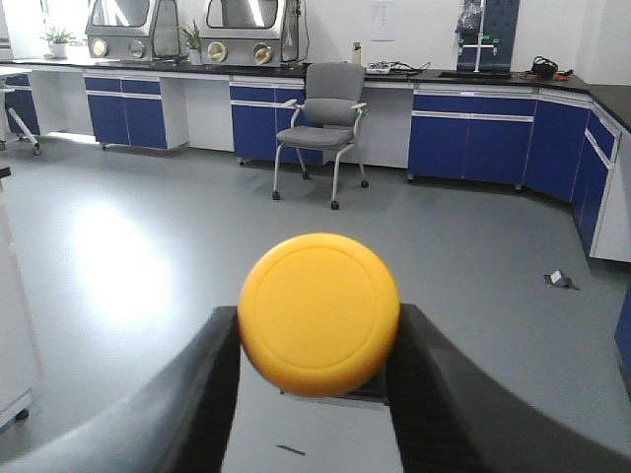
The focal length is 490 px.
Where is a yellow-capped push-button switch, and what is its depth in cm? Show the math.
Position in the image: (318, 303)
Opposite edges: (318, 234), (318, 396)
Apparent size = 396 - 234 = 162 px
Real size: about 3.9 cm
Distance from the camera = focal length * real size / apparent size = 490 * 3.9 / 162 = 11.8 cm
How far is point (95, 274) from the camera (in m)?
2.371
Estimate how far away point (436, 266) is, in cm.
243.0
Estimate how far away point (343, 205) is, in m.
3.232
